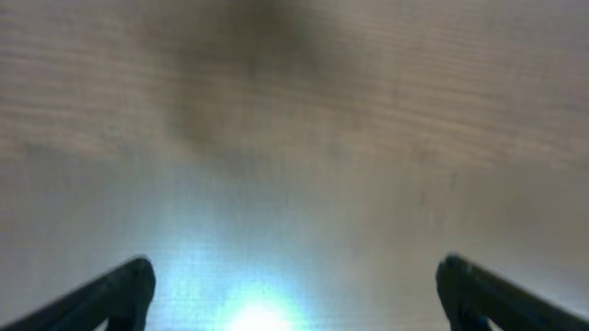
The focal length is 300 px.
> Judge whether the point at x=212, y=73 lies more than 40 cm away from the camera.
no
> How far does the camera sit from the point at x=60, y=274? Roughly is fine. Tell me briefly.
About 21 cm from the camera.
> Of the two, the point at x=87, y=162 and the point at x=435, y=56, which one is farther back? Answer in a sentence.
It's the point at x=435, y=56.
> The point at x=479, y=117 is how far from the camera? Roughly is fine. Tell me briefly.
Roughly 29 cm.
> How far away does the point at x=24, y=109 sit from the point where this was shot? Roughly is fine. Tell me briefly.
20 cm, roughly.
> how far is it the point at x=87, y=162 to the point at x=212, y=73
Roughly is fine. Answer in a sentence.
They're about 11 cm apart.
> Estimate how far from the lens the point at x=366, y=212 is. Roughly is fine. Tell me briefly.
Roughly 27 cm from the viewpoint.
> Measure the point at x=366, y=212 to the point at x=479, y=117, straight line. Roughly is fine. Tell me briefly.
About 15 cm, straight-line.
